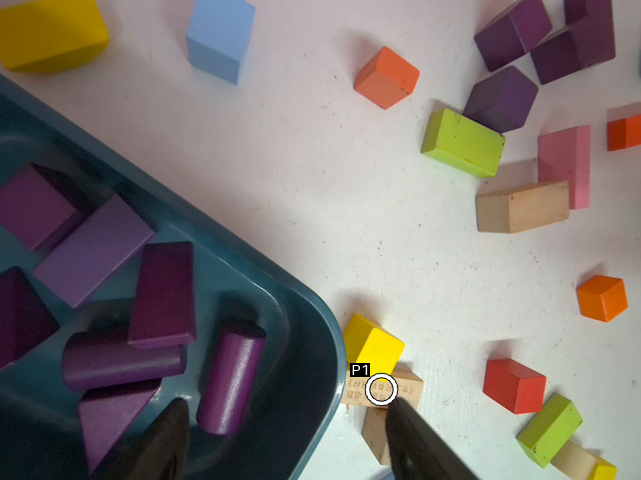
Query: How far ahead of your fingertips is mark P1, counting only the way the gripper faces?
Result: 3.5 inches
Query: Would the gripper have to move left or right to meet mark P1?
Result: right
